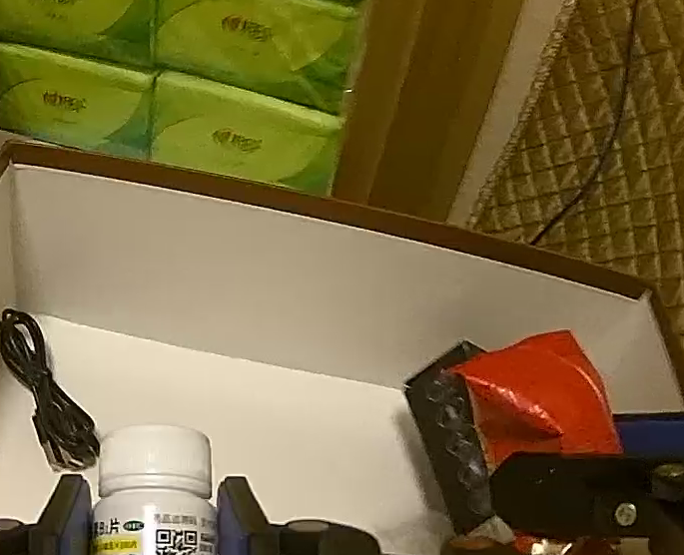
Q1. From the spot at 16,290, how far is the spot at 245,321?
1: 225 millimetres 2: 72 millimetres 3: 127 millimetres
A1. 3: 127 millimetres

Q2. please estimate depth for the spot at 23,322
1: 747 millimetres 2: 363 millimetres
A2. 2: 363 millimetres

Q3. please estimate depth for the spot at 118,298
1: 387 millimetres 2: 723 millimetres
A3. 1: 387 millimetres

